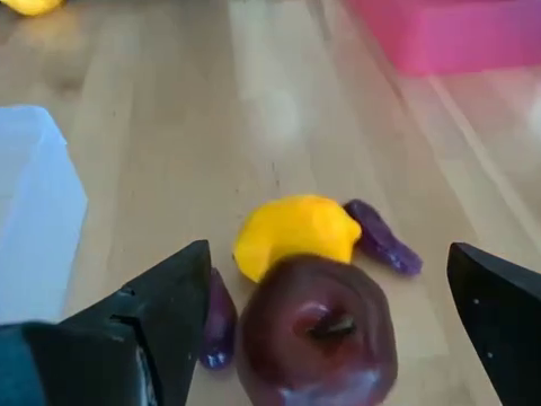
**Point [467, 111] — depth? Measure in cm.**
31 cm.

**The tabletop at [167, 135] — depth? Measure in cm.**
31 cm.

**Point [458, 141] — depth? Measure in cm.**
28 cm.

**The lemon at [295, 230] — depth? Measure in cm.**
19 cm.

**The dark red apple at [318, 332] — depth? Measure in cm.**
13 cm.

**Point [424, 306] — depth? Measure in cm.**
20 cm.

